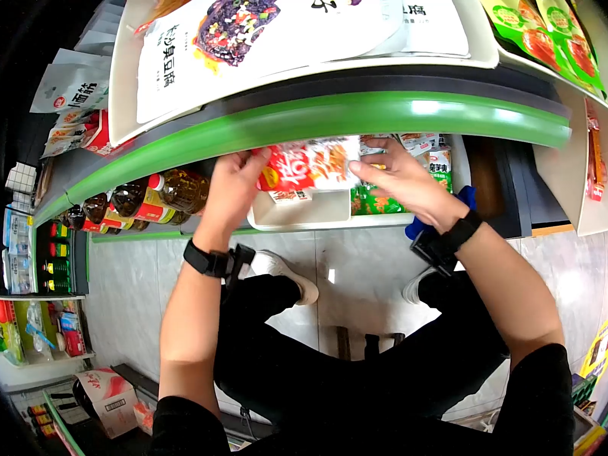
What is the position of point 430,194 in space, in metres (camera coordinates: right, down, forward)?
(0.142, -0.038, 0.235)

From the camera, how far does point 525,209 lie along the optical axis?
0.890 feet

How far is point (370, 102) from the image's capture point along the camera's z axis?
0.17 metres

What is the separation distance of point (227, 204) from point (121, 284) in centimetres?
124.9

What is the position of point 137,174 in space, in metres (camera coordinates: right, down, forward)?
(-0.226, -0.072, 0.251)

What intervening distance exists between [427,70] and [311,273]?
0.70m

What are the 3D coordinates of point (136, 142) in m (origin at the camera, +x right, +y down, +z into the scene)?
(-0.212, -0.107, 0.224)

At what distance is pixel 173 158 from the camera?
23.4 centimetres

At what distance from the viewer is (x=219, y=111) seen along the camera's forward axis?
19.4cm

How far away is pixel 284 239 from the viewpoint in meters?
0.81

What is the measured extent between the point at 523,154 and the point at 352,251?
580 mm

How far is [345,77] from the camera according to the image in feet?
0.52

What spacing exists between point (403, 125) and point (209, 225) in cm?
24.1

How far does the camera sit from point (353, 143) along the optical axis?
0.30 m

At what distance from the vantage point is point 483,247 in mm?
206

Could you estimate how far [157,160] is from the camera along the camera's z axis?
23.5 centimetres
